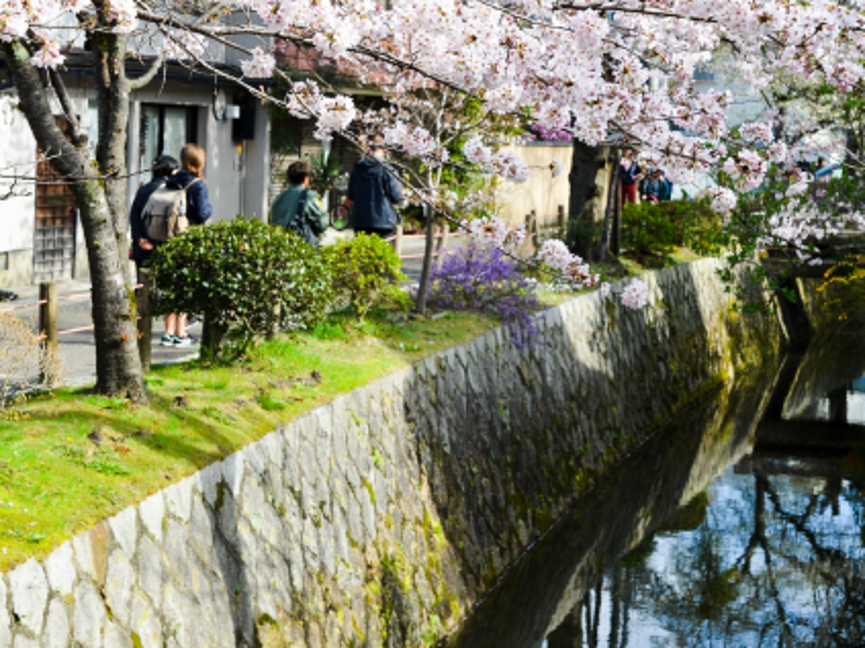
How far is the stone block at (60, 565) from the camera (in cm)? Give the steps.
Opposite edges: (56, 547), (65, 595)
Real size ≈ 21.6 cm
Size in pixels = √((65 − 56)² + (595 − 547)²) = 49 px
Focal length ≈ 1160 px
Depth = focal length × real size / size in pixels = 1160 × 21.6 / 49 = 511.3 cm
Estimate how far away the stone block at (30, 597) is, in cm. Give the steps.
Opposite edges: (24, 562), (36, 637)
Real size ≈ 31.9 cm
Size in pixels = √((36 − 24)² + (637 − 562)²) = 76 px
Depth = focal length × real size / size in pixels = 1160 × 31.9 / 76 = 486.9 cm
